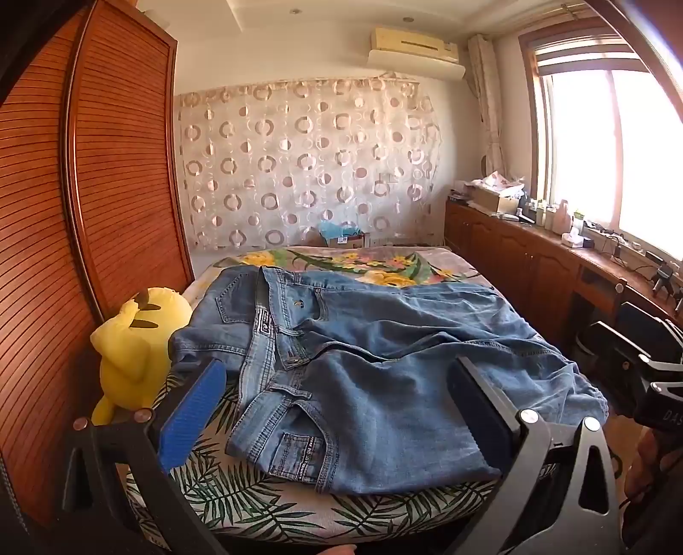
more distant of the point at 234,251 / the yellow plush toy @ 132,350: The point at 234,251
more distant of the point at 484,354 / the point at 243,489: The point at 484,354
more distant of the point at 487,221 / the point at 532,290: The point at 487,221
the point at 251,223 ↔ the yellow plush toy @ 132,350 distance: 1.71 m
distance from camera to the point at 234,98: 1.56 m
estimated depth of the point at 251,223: 2.01 m
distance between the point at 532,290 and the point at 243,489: 1.67 m
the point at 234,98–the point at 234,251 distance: 1.28 m
